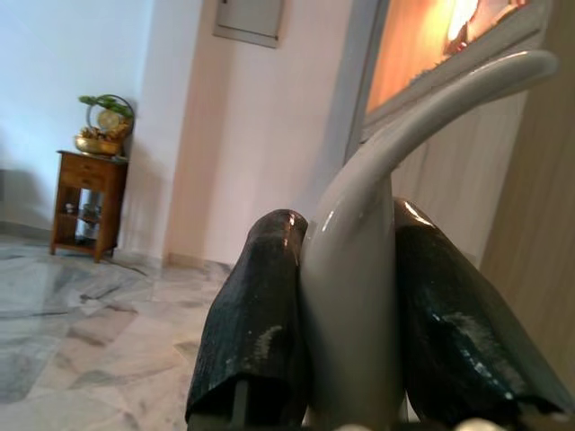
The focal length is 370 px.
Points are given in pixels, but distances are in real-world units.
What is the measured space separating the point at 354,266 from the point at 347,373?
1.9cm

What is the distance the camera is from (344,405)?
2.59 inches

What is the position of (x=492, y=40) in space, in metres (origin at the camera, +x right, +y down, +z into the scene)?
(0.448, -0.369, 0.786)

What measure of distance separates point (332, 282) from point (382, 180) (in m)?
0.02

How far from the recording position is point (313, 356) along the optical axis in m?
0.07

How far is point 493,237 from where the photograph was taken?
62.6 cm

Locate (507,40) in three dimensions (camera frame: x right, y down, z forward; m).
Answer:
(0.449, -0.345, 0.736)

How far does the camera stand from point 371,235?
0.07 m

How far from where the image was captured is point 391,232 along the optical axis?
68mm

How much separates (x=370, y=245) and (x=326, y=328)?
0.66 inches

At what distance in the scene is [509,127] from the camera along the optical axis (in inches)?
26.01

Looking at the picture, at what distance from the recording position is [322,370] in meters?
0.07

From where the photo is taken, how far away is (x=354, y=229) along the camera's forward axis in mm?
65

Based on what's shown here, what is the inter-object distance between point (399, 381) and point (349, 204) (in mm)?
34

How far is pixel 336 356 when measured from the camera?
6.5 cm

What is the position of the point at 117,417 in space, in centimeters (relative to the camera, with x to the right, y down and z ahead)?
(-52.1, 63.7, 112.3)
